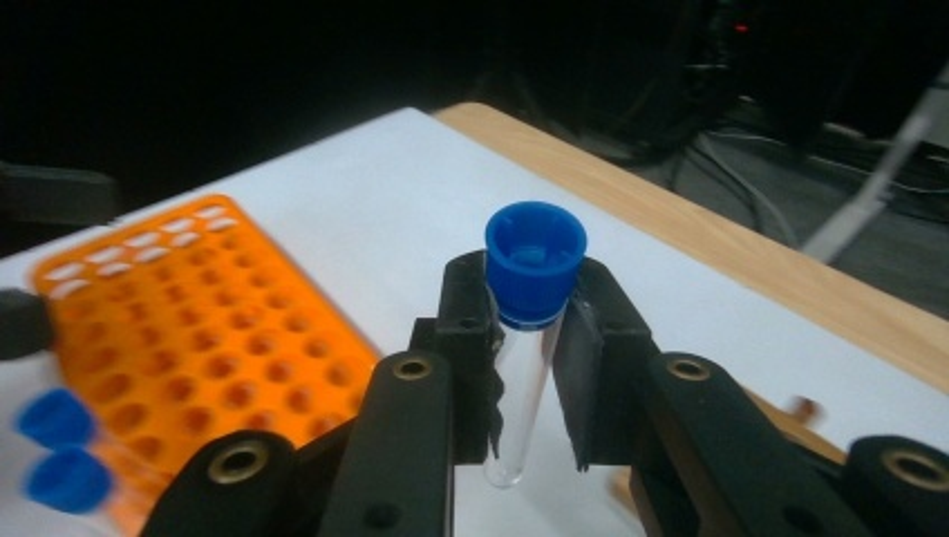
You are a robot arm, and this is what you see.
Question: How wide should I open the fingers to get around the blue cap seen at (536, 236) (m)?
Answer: 0.013 m

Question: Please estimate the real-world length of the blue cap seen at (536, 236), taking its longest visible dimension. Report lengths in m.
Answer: 0.019 m

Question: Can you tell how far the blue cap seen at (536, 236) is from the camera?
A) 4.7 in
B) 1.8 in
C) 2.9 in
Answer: C

